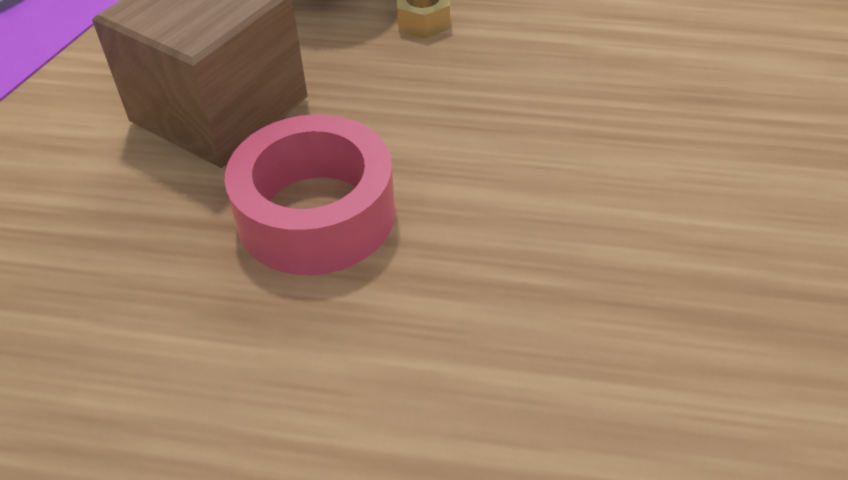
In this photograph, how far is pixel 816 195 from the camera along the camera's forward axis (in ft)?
0.84

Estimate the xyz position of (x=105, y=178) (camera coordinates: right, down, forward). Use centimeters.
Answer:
(-10.0, -1.9, 27.0)

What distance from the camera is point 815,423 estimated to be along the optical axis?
20.6 centimetres

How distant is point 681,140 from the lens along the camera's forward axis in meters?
0.28

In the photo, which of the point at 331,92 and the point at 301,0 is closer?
the point at 331,92

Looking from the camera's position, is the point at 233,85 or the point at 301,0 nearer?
the point at 233,85

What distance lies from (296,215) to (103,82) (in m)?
0.12

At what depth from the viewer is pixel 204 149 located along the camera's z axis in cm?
26.8

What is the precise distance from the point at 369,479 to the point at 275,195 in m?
0.10

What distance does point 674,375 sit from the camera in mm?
217

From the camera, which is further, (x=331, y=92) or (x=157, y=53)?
(x=331, y=92)

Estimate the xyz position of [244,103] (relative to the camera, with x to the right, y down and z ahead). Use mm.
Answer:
(-56, -42, 266)

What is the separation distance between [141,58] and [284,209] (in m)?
0.07

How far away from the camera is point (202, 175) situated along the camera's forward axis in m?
0.27

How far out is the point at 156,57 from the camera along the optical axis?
0.25 meters

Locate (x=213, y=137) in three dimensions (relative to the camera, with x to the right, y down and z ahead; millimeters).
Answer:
(-64, -31, 261)

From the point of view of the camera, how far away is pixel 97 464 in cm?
20.4

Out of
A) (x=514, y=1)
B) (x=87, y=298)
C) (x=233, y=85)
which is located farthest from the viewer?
(x=514, y=1)

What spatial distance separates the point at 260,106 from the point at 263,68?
0.01m

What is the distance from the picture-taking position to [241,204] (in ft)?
0.77

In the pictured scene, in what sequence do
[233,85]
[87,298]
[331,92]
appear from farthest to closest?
[331,92], [233,85], [87,298]

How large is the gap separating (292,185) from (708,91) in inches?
5.65

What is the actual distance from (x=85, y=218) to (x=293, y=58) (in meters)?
0.08
